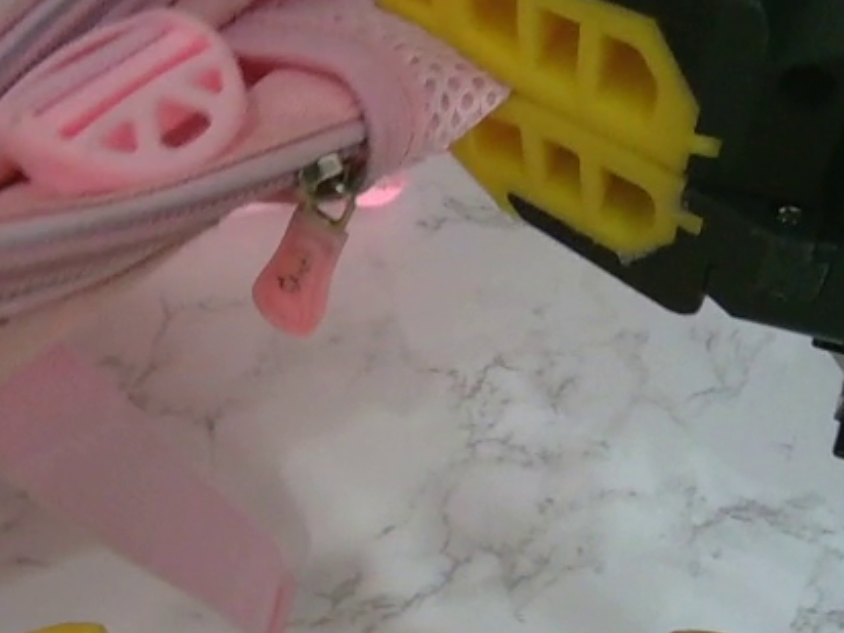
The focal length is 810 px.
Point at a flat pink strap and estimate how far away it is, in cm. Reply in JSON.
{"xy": [138, 496], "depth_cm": 24.4}
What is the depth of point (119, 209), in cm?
9.9
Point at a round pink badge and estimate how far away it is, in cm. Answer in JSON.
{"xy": [117, 107], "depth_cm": 10.2}
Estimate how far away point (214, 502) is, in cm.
25.6
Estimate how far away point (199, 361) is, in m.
0.277
